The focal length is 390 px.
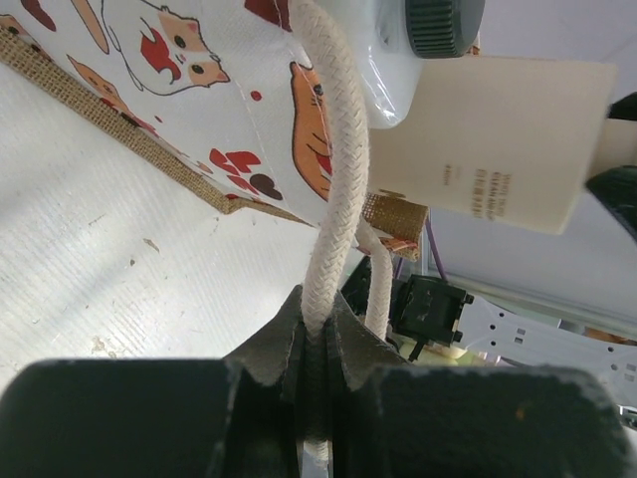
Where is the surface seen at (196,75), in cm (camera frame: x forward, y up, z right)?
(12.3, 5.3, -3.9)

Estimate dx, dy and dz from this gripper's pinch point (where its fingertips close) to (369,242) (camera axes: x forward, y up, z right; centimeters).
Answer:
(3.0, 1.8, 2.3)

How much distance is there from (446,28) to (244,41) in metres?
0.057

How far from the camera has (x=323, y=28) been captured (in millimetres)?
86

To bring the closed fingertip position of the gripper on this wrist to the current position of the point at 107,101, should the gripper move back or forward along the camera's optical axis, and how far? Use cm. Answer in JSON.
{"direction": "forward", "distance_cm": 4.1}

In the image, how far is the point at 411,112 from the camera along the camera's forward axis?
6.55 inches

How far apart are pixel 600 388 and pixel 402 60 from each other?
10.7cm

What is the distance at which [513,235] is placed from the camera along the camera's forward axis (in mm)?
746

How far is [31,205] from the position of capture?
18.5cm

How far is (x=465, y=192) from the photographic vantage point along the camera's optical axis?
6.70 inches

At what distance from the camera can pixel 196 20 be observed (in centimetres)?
10.5

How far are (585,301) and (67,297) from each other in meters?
0.875

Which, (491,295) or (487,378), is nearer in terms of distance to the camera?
(487,378)

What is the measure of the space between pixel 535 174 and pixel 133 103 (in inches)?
6.37

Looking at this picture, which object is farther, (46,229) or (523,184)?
(46,229)

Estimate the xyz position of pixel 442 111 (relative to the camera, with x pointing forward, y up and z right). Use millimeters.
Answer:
(161, 55, 51)

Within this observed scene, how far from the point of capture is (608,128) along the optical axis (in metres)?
0.149

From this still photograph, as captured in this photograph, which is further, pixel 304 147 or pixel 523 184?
pixel 523 184

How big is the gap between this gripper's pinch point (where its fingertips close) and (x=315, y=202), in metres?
0.033

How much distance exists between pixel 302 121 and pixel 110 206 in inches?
5.92

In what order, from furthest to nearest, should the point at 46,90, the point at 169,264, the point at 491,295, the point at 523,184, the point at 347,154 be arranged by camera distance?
the point at 491,295 → the point at 169,264 → the point at 46,90 → the point at 523,184 → the point at 347,154

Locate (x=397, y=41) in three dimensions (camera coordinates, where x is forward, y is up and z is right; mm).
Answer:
(111, 58, 23)

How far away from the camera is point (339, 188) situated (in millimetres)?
92

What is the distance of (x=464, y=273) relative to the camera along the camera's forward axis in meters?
0.883

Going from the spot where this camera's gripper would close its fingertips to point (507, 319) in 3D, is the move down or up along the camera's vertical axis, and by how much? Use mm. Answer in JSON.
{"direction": "down", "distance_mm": 70}

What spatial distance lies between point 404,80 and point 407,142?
51 mm

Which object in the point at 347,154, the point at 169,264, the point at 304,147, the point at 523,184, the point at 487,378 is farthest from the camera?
the point at 169,264
